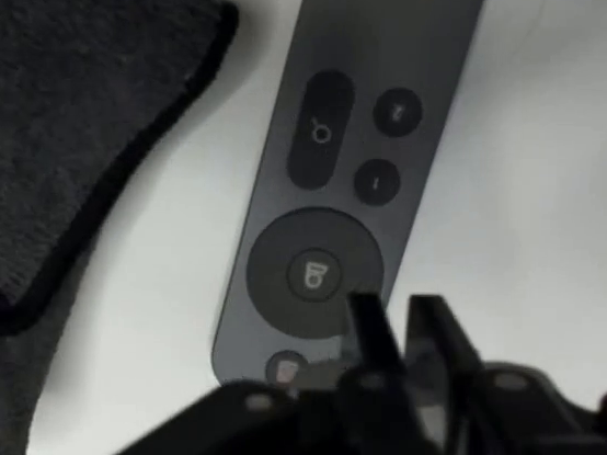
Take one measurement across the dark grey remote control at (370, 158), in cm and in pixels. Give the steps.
Actual size ≈ 4.7 cm
Edges: (268, 131), (429, 174)
Apparent size = √((429 - 268)² + (174 - 131)²) = 167 px
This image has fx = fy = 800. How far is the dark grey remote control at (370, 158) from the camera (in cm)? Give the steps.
Distance from the camera = focal length · actual size / apparent size = 800 · 4.7 / 167 = 22.5 cm
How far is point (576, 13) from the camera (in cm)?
21.8
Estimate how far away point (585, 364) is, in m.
0.25
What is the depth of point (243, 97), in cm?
22.3
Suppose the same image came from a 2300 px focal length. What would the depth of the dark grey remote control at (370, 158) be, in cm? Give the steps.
Distance from the camera = focal length · actual size / apparent size = 2300 · 4.7 / 167 = 64.7 cm
